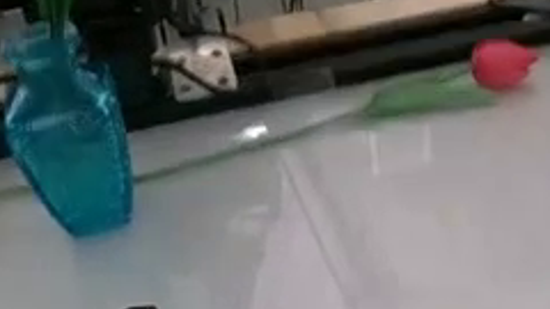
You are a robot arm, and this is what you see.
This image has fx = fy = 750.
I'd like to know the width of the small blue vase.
6.4 cm.

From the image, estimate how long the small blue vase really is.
13.1 cm.

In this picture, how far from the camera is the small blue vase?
43.6 cm.

